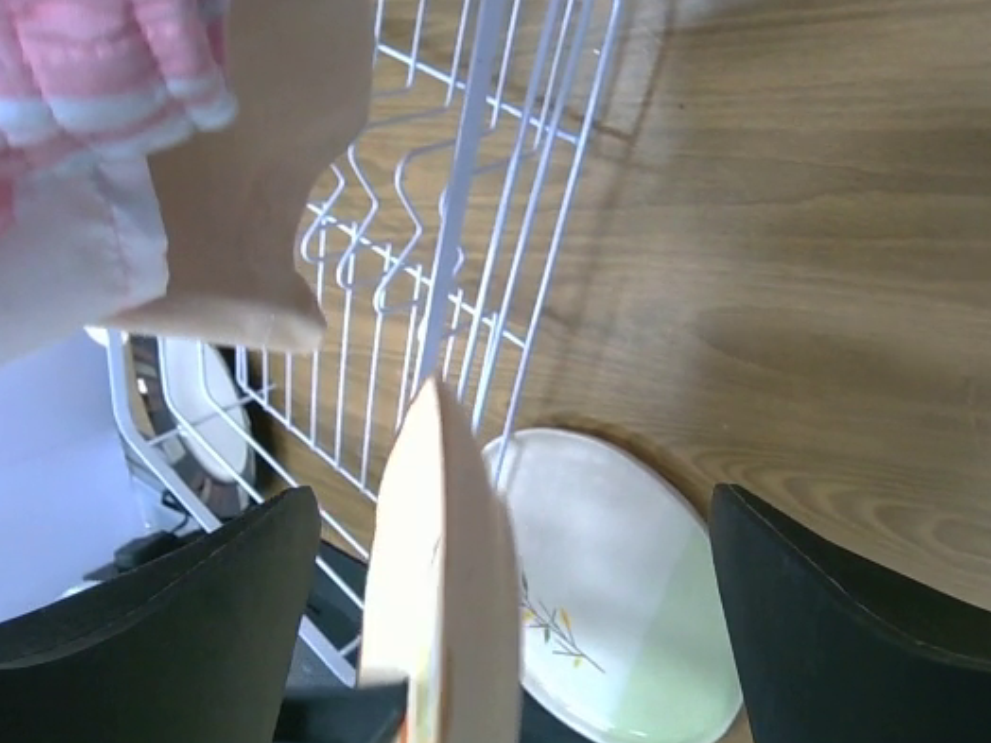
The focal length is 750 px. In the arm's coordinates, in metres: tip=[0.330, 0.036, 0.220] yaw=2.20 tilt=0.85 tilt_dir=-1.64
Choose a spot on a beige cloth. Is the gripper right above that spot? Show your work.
Beige cloth: at (231, 188)
Where the gripper would land: (863, 315)
Gap right in the image ~ -0.111 m
Gap up in the image ~ 0.057 m
Image right, in the arm's axes = (cos(yaw), sin(yaw)) = (cos(2.20), sin(2.20)) = (-0.589, 0.808)
Image up, in the arm's axes = (-sin(yaw), cos(yaw)) = (-0.808, -0.589)
Move = gap right * image right + gap up * image up = -0.111 * (-0.589, 0.808) + 0.057 * (-0.808, -0.589) = (0.019, -0.123) m
New position = tip + move = (0.330, 0.036) + (0.019, -0.123) = (0.349, -0.087) m
Length of the move = sqrt(0.019**2 + (-0.123)**2) = 0.124 m
Lined up (within 0.02 m)? 0.124 >= 0.02, so no
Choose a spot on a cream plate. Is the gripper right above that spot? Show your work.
Cream plate: at (626, 645)
Where the gripper would land: (863, 315)
Gap right in the image ~ -0.105 m
Gap up in the image ~ -0.212 m
Image right, in the arm's axes = (cos(yaw), sin(yaw)) = (cos(2.20), sin(2.20)) = (-0.589, 0.808)
Image up, in the arm's axes = (-sin(yaw), cos(yaw)) = (-0.808, -0.589)
Move = gap right * image right + gap up * image up = -0.105 * (-0.589, 0.808) + (-0.212) * (-0.808, -0.589) = (0.233, 0.040) m
New position = tip + move = (0.330, 0.036) + (0.233, 0.040) = (0.563, 0.076) m
Length of the move = sqrt(0.233**2 + 0.040**2) = 0.236 m
Lined up (within 0.02 m)? 0.236 >= 0.02, so no
